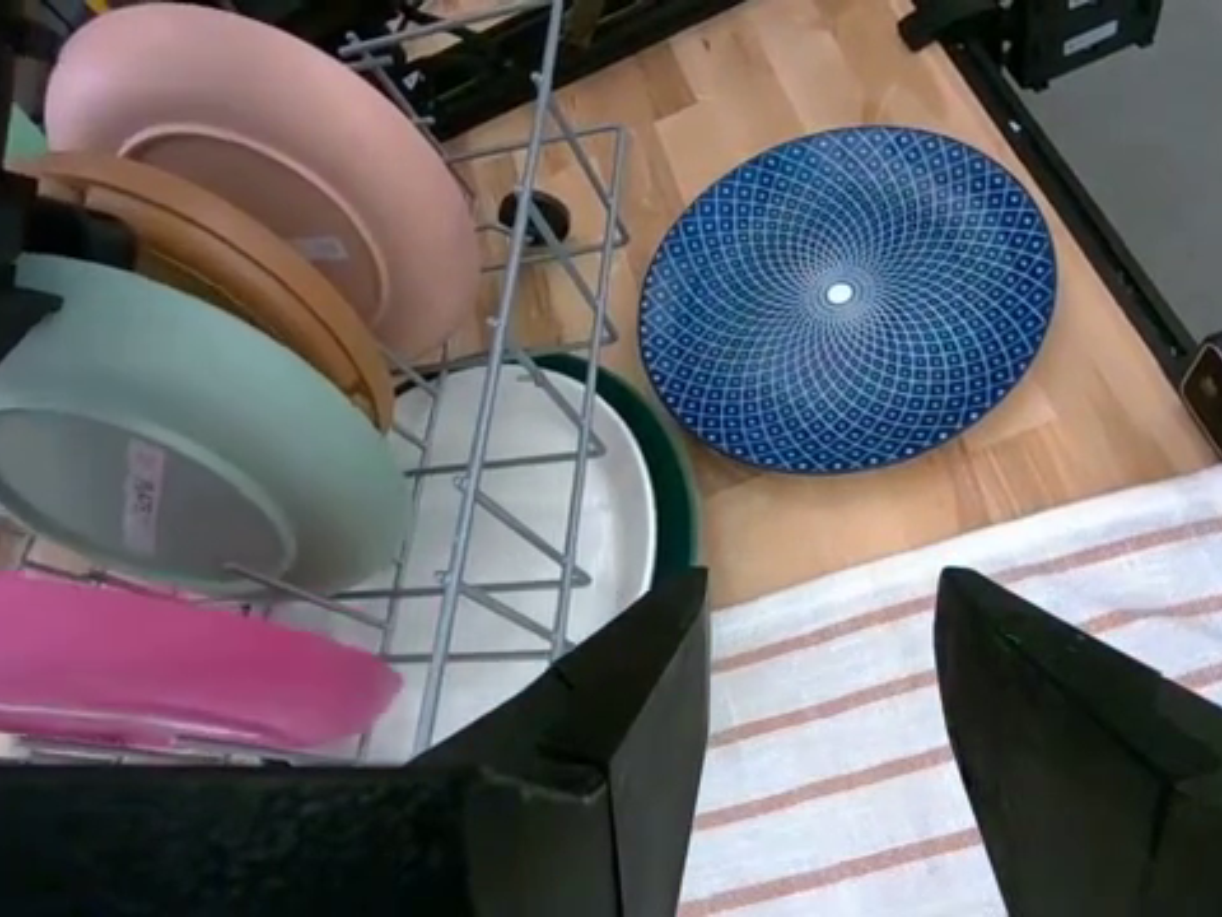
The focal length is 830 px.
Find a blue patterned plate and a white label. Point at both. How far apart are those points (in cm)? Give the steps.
Blue patterned plate: pixel (851, 281), depth ≈ 43.9 cm
White label: pixel (1093, 36), depth ≈ 67.7 cm
Gap across the image ≈ 35.1 cm
Depth gap = 67.7 − 43.9 = 23.8 cm
Straight-line distance = √(gap across the image² + depth gap²) = √(35.1² + 23.8²) = 42.4 cm
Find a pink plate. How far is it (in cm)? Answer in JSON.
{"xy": [189, 90], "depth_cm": 29.0}
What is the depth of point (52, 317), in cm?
24.3
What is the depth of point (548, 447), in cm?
43.1
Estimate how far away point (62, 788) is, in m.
0.04
